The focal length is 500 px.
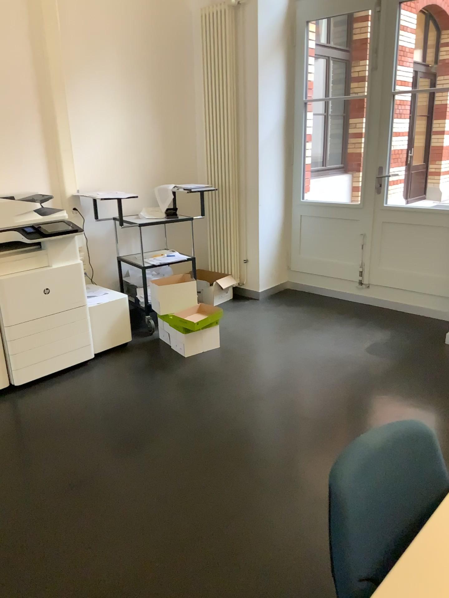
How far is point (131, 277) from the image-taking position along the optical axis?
14.8 feet

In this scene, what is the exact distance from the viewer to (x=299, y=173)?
15.8 feet

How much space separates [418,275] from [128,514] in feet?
10.4

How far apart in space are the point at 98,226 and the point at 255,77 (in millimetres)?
1895

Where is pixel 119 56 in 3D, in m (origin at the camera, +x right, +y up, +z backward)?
(-0.87, 1.97, -4.14)

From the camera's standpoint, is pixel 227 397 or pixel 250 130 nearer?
pixel 227 397

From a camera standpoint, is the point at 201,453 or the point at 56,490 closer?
the point at 56,490

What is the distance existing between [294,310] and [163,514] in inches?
105

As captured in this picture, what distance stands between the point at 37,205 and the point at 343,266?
2.74 meters

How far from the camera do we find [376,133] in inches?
163

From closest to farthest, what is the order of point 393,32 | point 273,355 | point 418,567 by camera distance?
1. point 418,567
2. point 273,355
3. point 393,32

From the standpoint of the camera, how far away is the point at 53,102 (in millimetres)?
3783

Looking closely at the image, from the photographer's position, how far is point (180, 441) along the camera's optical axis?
2590 millimetres

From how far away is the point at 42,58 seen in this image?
3.66 metres

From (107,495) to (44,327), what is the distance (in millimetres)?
1390

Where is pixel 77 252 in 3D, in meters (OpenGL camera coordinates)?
(-0.99, 0.27, -3.37)

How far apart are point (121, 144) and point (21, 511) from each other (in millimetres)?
3126

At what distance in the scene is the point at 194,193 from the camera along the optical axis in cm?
422

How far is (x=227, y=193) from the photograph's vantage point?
4.70m

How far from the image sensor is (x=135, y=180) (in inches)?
177

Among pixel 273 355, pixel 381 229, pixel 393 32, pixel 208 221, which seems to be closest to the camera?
pixel 273 355

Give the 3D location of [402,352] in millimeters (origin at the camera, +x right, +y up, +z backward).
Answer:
(1280, -432, -3559)

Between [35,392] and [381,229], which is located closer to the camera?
[35,392]
